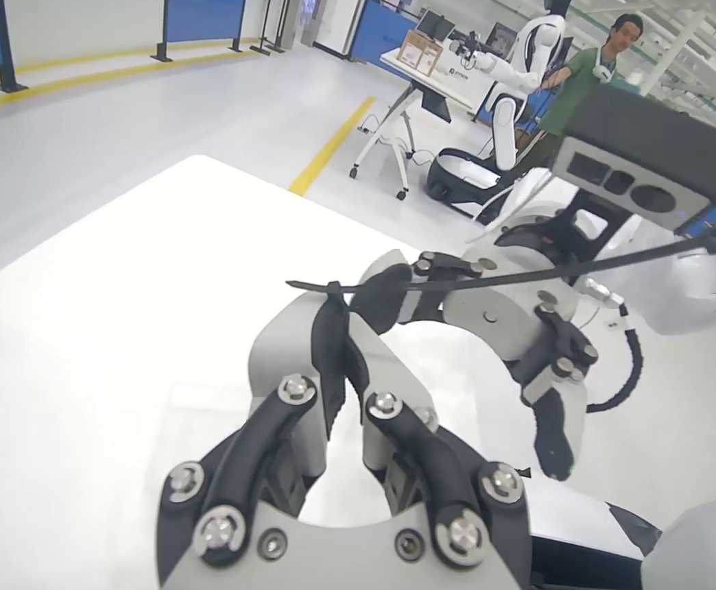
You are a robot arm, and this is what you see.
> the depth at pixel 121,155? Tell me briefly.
It's 1658 mm away.
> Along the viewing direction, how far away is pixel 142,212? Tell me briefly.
465 mm from the camera.
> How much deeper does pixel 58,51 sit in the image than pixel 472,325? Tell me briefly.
Approximately 1670 mm.
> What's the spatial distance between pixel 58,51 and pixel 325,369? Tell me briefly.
The distance is about 2993 mm.
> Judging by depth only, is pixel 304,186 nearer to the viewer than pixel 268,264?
no
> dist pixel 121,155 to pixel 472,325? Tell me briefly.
They're about 2110 mm apart.
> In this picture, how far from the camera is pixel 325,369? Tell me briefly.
Its depth is about 109 mm.
